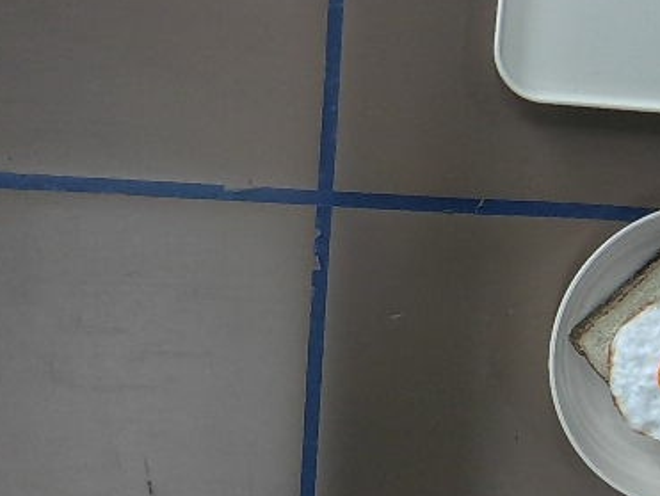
(1) Looking at this photo, what's the depth of the spot at pixel (563, 168)?
[a] 9.7 in
[b] 4.4 in
[c] 21.0 in
Solution: c
(2) Camera distance of the spot at pixel (63, 336)?
[a] 12.7 in
[b] 20.8 in
Solution: b
(3) What is the depth value of the spot at pixel (239, 301)?
[a] 20.9 in
[b] 10.7 in
Solution: a
(4) Please tell me the depth of the spot at pixel (499, 278) as seen from the camera.
[a] 9.6 in
[b] 4.4 in
[c] 21.1 in
[d] 46.5 in
Solution: c
(5) For this image, determine the depth of the spot at pixel (472, 11).
[a] 54.6 in
[b] 33.6 in
[c] 12.7 in
[d] 20.6 in
Solution: d
